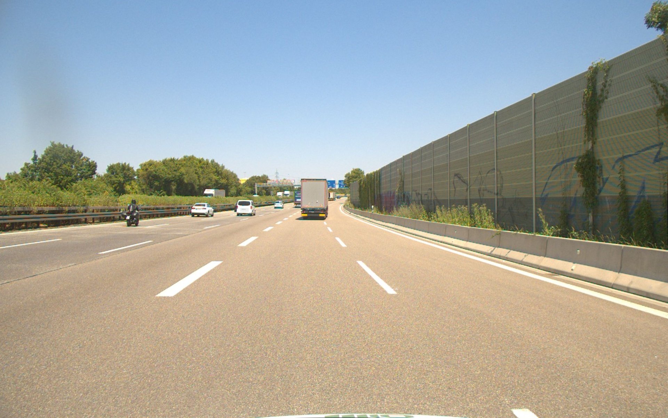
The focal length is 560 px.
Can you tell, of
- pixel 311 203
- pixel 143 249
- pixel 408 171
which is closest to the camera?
pixel 143 249

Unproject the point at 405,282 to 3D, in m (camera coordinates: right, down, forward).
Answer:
(1.36, 1.51, 11.60)

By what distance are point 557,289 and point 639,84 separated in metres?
6.50

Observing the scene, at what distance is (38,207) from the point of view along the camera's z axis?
102ft

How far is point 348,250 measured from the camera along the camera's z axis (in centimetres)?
1925

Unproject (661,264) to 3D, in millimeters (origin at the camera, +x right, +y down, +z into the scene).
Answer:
(5926, 1030, 10331)

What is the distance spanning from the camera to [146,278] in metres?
11.8

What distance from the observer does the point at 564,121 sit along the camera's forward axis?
1809 cm

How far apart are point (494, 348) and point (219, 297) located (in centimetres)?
484

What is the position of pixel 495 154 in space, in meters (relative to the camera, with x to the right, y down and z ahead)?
(6.79, -2.11, 24.42)

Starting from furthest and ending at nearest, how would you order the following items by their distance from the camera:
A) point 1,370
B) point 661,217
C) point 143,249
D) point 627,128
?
point 143,249, point 627,128, point 661,217, point 1,370

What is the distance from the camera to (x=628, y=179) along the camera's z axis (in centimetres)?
1467

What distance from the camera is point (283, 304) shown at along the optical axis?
8.87 meters

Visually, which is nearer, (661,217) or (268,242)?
(661,217)

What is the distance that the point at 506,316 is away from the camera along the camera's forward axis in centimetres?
806

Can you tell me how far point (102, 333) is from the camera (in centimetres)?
669

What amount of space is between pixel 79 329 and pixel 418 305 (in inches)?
192

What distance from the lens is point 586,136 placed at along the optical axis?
53.9 feet

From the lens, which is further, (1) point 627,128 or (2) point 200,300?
(1) point 627,128

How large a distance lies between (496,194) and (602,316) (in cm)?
1656

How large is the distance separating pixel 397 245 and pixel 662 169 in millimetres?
10900

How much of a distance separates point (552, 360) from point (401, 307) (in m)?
3.22
